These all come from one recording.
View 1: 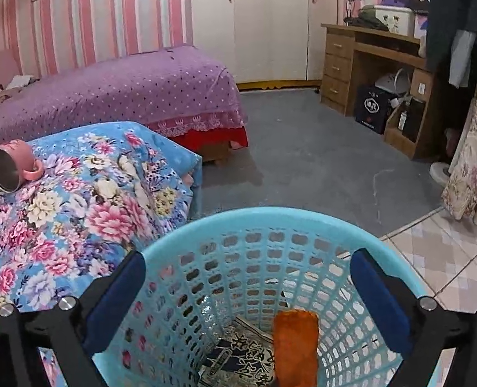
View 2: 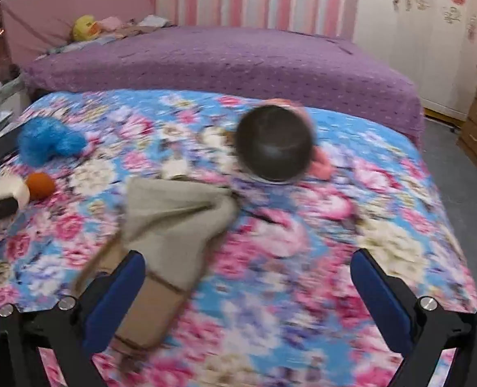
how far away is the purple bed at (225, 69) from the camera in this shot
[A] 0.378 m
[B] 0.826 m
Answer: B
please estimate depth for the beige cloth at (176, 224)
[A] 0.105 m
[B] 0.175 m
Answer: B
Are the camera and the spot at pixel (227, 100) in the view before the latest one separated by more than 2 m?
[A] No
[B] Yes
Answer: A
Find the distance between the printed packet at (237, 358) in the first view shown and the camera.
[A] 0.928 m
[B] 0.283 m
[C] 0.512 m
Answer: B
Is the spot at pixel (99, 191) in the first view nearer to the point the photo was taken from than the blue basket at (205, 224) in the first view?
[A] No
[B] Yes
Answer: A
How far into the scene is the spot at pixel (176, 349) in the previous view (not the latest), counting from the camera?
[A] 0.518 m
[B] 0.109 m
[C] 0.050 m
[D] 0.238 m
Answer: D
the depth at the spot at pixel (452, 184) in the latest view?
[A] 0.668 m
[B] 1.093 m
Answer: B
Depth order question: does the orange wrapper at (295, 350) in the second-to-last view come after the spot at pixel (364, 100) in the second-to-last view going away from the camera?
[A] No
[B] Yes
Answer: A
